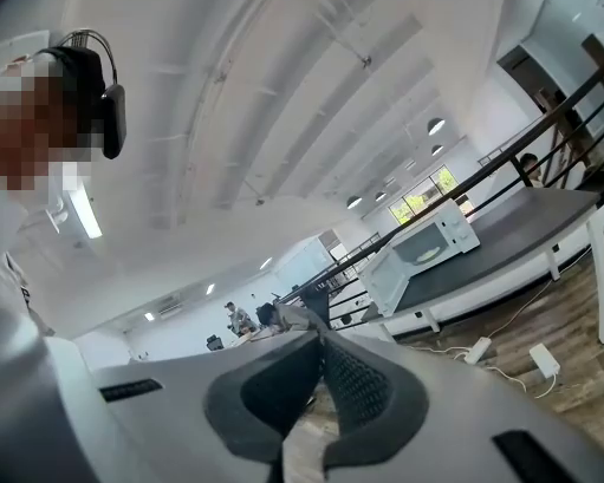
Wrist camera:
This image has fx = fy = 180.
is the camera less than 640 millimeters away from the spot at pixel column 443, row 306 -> No.
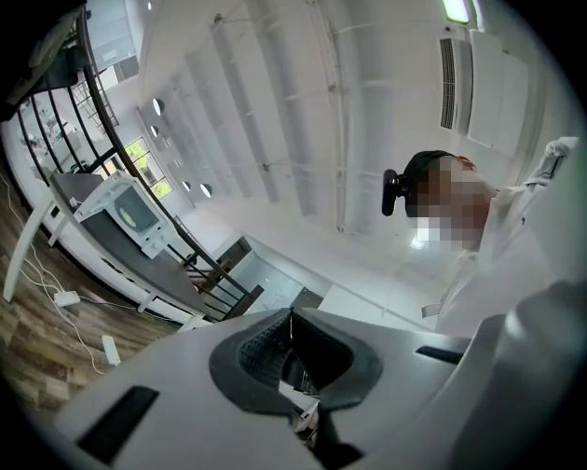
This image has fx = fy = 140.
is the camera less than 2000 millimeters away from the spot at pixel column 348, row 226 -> No.
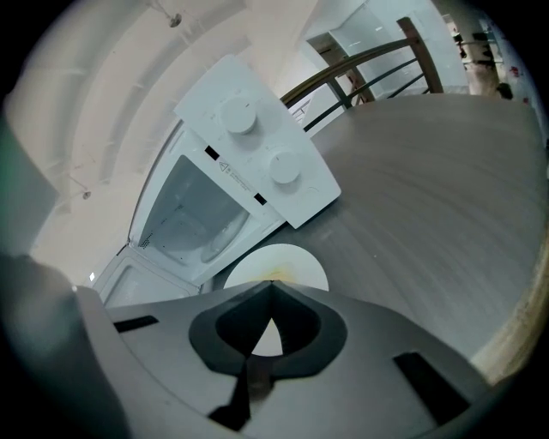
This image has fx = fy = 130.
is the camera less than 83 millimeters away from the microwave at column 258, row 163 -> No.
